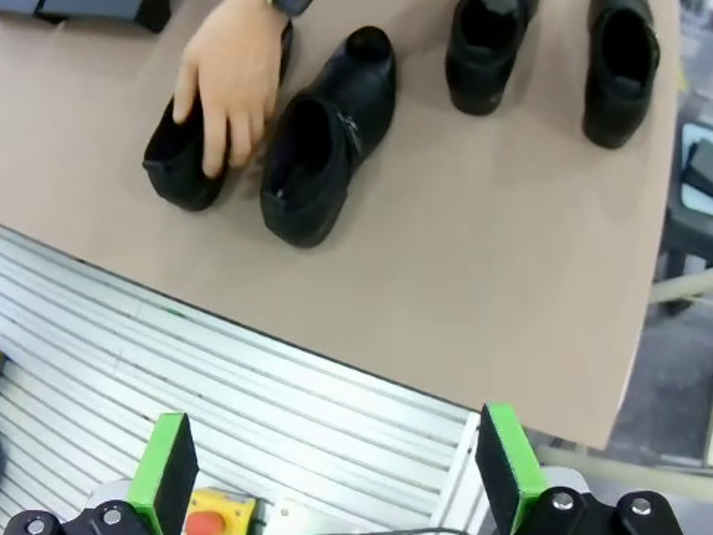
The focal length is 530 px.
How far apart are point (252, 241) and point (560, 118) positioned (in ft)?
1.20

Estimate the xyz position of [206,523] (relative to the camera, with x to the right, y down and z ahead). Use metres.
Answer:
(-0.166, 0.290, 0.542)

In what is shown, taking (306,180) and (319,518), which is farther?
(319,518)

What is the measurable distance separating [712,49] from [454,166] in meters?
1.49

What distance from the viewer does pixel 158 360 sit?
697 mm

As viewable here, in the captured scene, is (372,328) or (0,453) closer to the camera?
(372,328)

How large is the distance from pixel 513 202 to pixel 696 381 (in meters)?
1.12

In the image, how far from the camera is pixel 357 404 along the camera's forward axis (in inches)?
25.29

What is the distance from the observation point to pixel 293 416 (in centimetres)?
65.0

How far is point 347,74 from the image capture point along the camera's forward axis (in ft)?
1.78

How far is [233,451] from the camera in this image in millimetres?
650

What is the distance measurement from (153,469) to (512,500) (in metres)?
0.08

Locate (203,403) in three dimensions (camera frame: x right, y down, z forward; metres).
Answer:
(-0.200, 0.180, 0.672)

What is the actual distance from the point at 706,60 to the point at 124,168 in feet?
5.59

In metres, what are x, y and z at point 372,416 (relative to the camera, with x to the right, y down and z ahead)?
(0.021, 0.181, 0.637)

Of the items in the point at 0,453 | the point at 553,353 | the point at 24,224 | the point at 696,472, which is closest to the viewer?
the point at 553,353

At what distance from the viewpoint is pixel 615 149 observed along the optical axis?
21.00 inches

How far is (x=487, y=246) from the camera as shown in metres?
0.53

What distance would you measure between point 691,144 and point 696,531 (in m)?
1.02

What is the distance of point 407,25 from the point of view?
608mm

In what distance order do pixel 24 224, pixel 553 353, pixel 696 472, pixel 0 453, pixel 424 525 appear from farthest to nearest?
1. pixel 696 472
2. pixel 0 453
3. pixel 24 224
4. pixel 424 525
5. pixel 553 353

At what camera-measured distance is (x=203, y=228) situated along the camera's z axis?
0.58 meters

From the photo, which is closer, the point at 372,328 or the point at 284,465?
the point at 372,328
